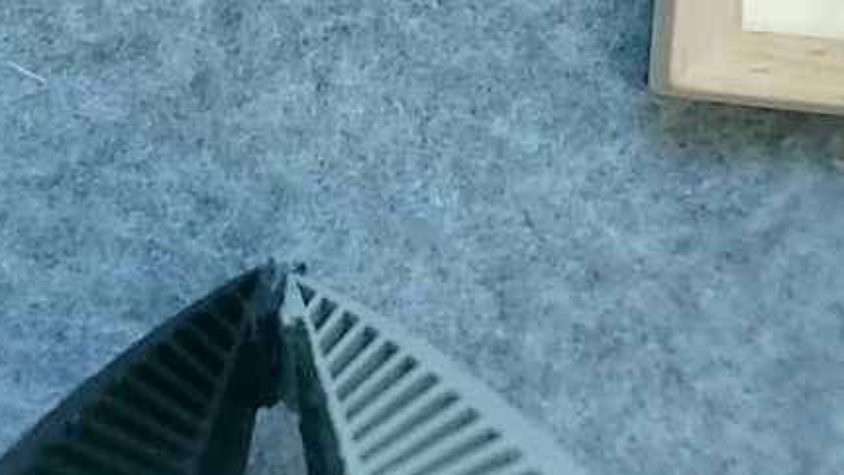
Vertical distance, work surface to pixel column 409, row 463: 4 cm.
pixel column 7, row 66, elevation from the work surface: 0 cm.
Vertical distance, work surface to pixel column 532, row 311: 0 cm.
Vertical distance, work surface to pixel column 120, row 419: 4 cm.
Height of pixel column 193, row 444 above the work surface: 4 cm.
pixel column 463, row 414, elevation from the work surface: 4 cm.
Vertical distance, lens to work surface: 13 cm.
